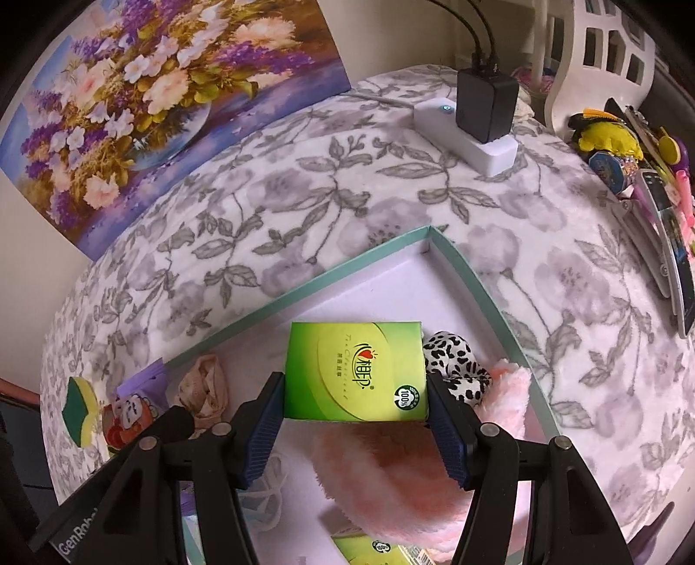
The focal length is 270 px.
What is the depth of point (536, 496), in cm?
5.2
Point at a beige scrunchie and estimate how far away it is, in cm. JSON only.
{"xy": [203, 386], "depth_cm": 17.3}
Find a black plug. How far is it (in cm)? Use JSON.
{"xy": [478, 117], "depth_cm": 16.9}
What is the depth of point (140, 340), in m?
0.24
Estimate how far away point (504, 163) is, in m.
0.20
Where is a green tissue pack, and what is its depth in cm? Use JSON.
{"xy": [354, 371], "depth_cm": 11.4}
